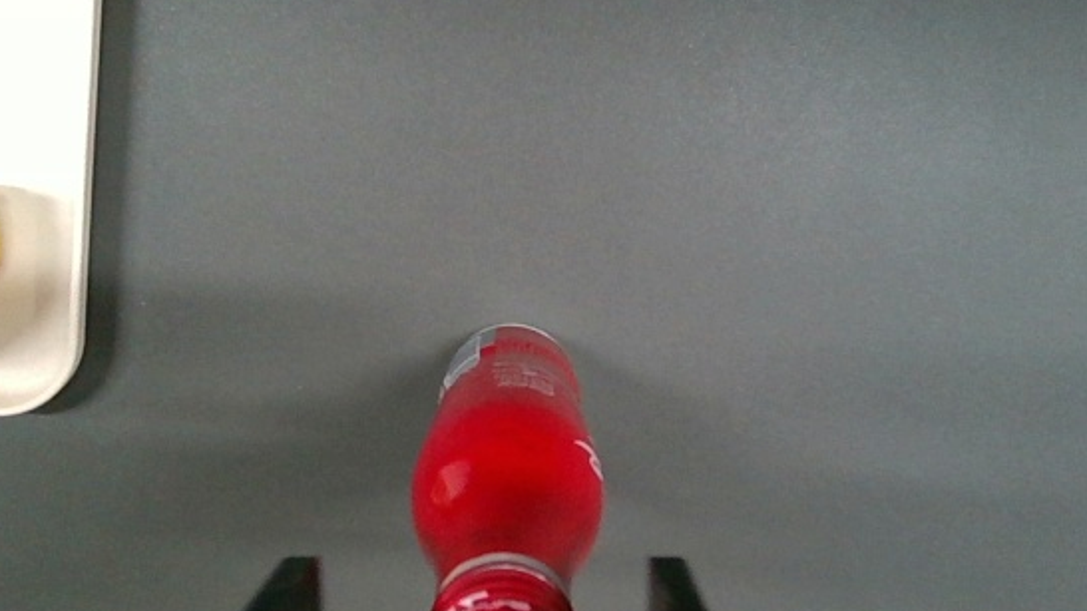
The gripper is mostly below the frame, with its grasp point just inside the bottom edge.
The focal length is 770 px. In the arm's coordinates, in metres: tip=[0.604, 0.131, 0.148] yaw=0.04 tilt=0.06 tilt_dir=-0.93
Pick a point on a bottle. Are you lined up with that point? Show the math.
Bottle: pixel (506, 482)
Where the gripper would land: (475, 586)
Offset right in the picture ≈ 0.008 m
Offset up in the picture ≈ 0.013 m
Picture right, in the arm's axes = (cos(yaw), sin(yaw)) = (cos(0.04), sin(0.04)) = (0.999, 0.040)
Picture up, in the arm's axes = (-sin(yaw), cos(yaw)) = (-0.040, 0.999)
Move = offset right · picture right + offset up · picture up = 0.008 · (0.999, 0.040) + 0.013 · (-0.040, 0.999) = (0.007, 0.013) m
Goal = tip + move = (0.604, 0.131) + (0.007, 0.013) = (0.611, 0.144) m
Length of the move = √(0.007² + 0.013²) = 0.015 m
Lined up (within 0.02 m)? 0.015 < 0.02, so yes
